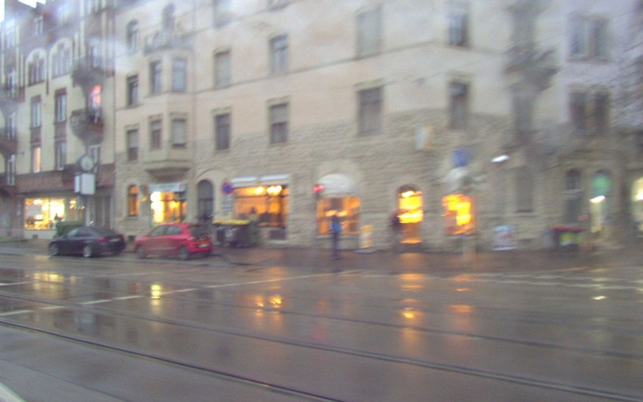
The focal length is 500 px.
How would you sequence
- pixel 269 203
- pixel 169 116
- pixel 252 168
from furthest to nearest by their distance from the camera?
pixel 269 203
pixel 169 116
pixel 252 168

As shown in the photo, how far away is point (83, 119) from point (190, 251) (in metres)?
19.3

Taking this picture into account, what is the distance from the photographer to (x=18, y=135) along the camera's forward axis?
3841 cm

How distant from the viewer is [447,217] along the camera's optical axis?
2174 centimetres

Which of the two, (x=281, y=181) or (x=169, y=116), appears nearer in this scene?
(x=281, y=181)

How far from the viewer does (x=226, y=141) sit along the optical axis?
2760cm

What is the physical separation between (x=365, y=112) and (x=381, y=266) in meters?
8.64

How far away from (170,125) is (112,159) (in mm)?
6819

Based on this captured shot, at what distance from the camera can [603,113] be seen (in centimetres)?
2578

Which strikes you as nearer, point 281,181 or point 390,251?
point 390,251

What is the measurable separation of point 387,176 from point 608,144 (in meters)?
11.2

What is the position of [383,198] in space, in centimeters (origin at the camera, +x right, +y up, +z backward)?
(266, 9, -2239)

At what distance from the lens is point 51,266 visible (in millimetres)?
17197

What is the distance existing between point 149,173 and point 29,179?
48.7 ft

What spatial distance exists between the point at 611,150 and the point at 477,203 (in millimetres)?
5397

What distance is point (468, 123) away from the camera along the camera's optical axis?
22.6 meters

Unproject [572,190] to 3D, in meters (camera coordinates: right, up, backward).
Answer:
(11.62, 0.48, -24.99)

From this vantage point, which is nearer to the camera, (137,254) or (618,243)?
(137,254)

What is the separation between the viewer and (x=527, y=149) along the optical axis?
2310 cm

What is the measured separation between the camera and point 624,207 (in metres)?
25.6

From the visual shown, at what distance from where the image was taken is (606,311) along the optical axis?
8.14 m

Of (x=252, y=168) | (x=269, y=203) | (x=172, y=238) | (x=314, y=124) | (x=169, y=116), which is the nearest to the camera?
(x=172, y=238)

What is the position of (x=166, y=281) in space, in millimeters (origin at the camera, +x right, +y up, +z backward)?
(-3862, -1953, -12201)
